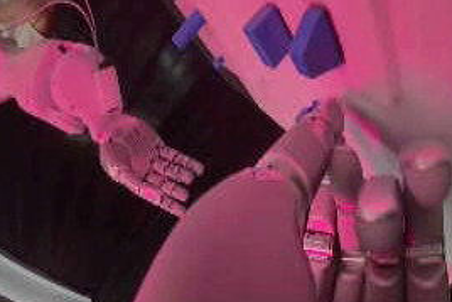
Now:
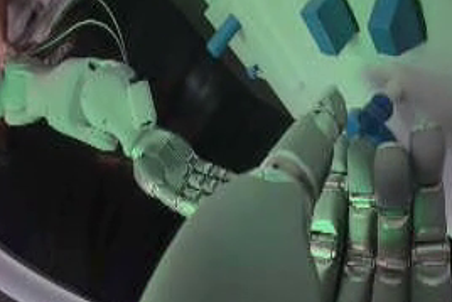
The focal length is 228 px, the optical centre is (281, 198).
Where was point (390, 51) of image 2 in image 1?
[308, 72]
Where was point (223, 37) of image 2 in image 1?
[190, 28]
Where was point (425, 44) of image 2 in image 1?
[343, 66]
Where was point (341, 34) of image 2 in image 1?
[277, 50]
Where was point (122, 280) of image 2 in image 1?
[89, 263]
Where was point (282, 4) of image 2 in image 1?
[237, 10]
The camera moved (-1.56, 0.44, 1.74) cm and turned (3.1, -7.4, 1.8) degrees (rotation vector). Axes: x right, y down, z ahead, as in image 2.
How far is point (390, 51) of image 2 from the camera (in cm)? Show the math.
In image 1: (308, 72)
Lens distortion: too large to triangulate
Depth ≈ 6.1 cm
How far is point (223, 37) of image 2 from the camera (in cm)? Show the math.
In image 1: (190, 28)
Lens distortion: too large to triangulate
Depth ≈ 18.6 cm
